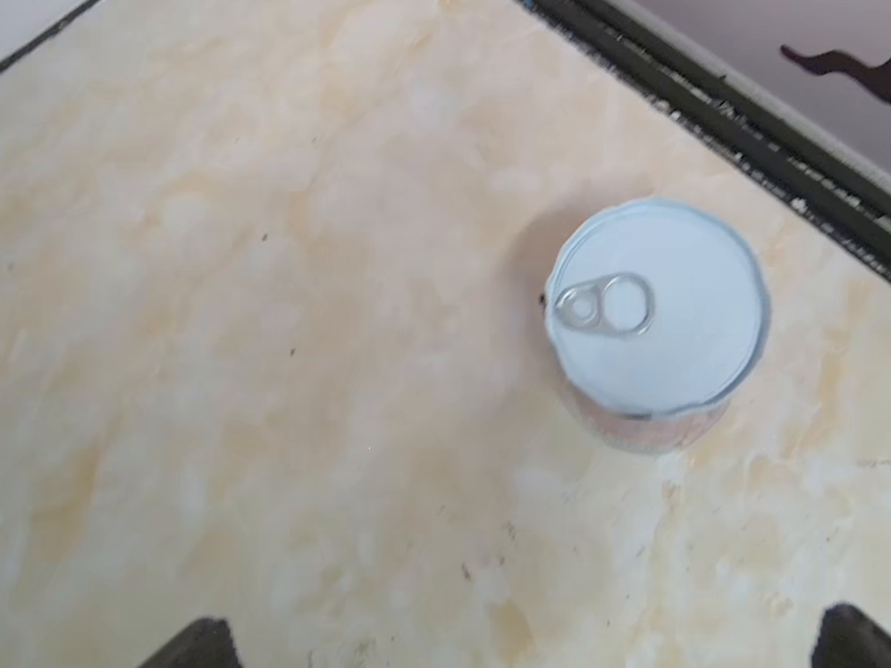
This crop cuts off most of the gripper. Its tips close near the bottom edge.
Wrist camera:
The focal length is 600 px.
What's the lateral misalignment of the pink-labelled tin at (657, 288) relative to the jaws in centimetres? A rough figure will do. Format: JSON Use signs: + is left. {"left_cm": -5}
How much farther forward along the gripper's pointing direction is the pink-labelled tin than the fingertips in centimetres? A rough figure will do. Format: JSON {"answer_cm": 12}
